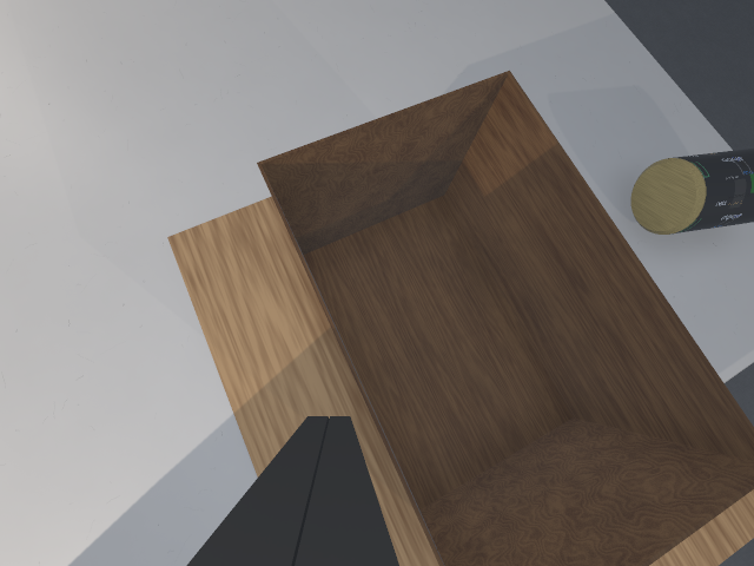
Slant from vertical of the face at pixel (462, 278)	90 degrees
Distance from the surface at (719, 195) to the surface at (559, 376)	8 in
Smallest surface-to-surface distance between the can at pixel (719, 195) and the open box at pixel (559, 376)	7 in
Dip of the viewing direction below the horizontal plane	75 degrees
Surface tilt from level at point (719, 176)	2 degrees
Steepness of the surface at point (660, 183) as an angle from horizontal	90 degrees
